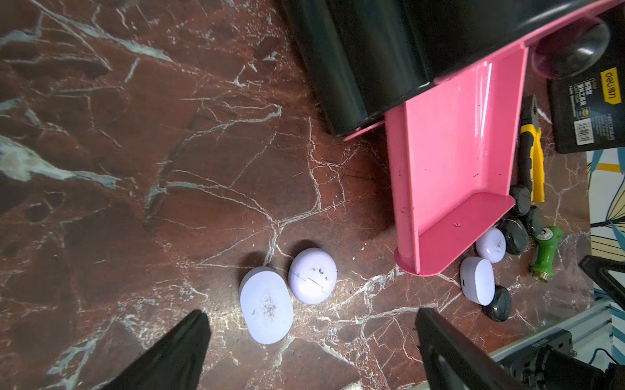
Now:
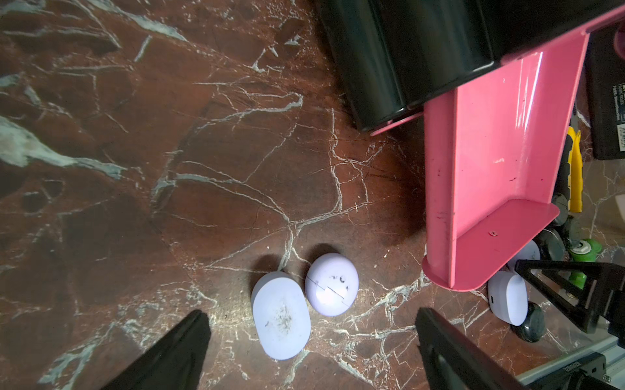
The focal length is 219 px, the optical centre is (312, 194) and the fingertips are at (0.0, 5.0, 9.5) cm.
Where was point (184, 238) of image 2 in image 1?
[176, 239]
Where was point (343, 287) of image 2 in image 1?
[322, 278]
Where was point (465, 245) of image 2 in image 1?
[431, 235]
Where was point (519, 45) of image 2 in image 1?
[445, 70]
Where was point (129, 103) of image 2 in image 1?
[121, 120]
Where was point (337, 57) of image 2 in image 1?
[310, 71]
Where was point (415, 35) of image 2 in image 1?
[370, 57]
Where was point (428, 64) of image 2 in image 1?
[382, 81]
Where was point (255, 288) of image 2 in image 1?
[242, 282]
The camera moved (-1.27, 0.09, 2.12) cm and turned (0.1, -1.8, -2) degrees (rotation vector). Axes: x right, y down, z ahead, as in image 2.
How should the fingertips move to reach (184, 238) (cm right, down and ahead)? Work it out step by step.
In image 1: (176, 239)
Lens distortion: small
Without the rotation = (176, 239) rotated by (-0.1, 1.8, 2) degrees = (184, 234)
Shift in y = 234 − 238 = -4 px, too small to triangulate
Depth by eye ≈ 16.5 cm
Right of the camera ≈ -9.6 cm
Down from the camera ≈ 3.1 cm
Offset = (right, down, depth) − fingertips = (-9.6, 3.1, 16.5) − (0.0, 5.0, 9.5) = (-9.6, -1.9, 7.0) cm
Between the fingers? no
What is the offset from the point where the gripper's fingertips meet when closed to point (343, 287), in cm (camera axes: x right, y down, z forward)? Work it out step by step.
In image 1: (322, 278)
Lens distortion: small
Without the rotation = (322, 278) rotated by (-0.1, 1.8, 2) degrees = (326, 279)
Shift in x = 326 − 343 = -17 px
Pixels from centre = 326 − 312 = 14 px
Depth = (focal length × move right − pixels from centre × move ahead) / shift = (219 × (-1.27) − 14 × 2.12) / (-17) = (-278.13 − 29.68) / (-17) = -307.81 / (-17) = 18.1 cm
Right of the camera ≈ 2.6 cm
Down from the camera ≈ 7.3 cm
Offset = (right, down, depth) − fingertips = (2.6, 7.3, 18.1) − (0.0, 5.0, 9.5) = (2.6, 2.3, 8.6) cm
Between the fingers? no
